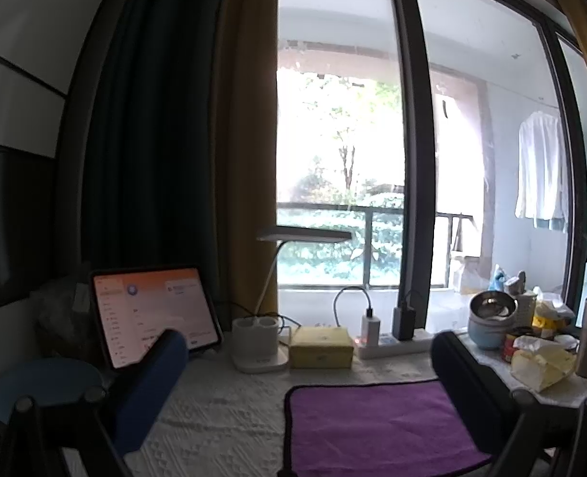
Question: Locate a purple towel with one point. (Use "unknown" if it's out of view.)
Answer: (376, 430)

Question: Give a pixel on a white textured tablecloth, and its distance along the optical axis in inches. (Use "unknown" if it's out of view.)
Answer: (213, 435), 11.9 in

